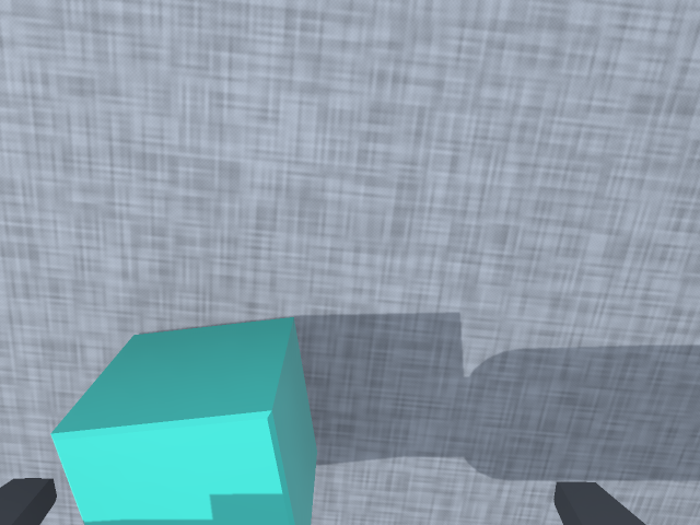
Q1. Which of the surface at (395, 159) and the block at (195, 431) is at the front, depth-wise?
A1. the block at (195, 431)

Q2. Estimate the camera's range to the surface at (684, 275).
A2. 119 millimetres

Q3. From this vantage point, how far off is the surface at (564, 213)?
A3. 115 millimetres

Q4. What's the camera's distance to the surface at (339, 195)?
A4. 113 millimetres

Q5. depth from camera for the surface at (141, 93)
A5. 106 millimetres

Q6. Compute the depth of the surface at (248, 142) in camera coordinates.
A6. 110 millimetres

